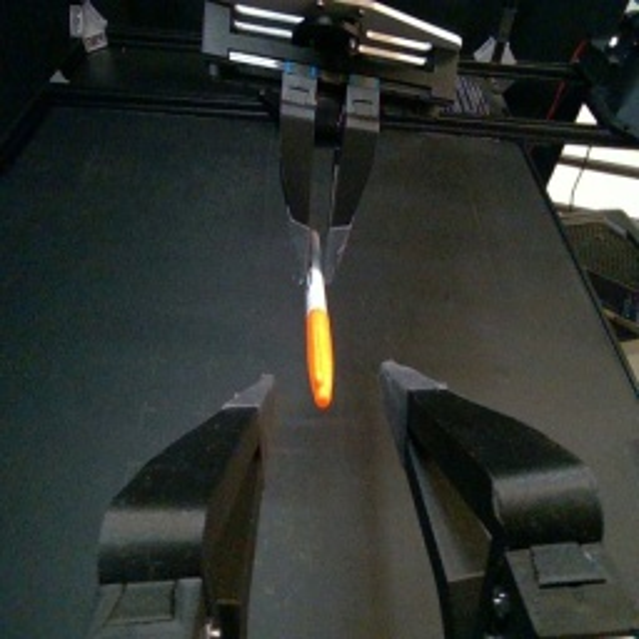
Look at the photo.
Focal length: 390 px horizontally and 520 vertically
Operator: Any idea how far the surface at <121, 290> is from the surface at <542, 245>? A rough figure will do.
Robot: The Euclidean distance from the surface at <121, 290> to the surface at <542, 245> measures 505 millimetres.
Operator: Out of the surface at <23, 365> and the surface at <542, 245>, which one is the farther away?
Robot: Of the surface at <23, 365> and the surface at <542, 245>, the one sitting further away is the surface at <542, 245>.
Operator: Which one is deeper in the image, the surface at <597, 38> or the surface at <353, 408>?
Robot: Of the surface at <353, 408> and the surface at <597, 38>, the more remote from the camera is the surface at <597, 38>.
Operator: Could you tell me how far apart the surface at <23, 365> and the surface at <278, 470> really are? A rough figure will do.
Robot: The distance separating the surface at <23, 365> and the surface at <278, 470> is roughly 247 millimetres.
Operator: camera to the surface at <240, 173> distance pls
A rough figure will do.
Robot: The distance from the camera to the surface at <240, 173> is 523 millimetres.
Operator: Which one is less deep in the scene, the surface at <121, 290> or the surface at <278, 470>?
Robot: For the surface at <121, 290> versus the surface at <278, 470>, closer to the camera is the surface at <278, 470>.
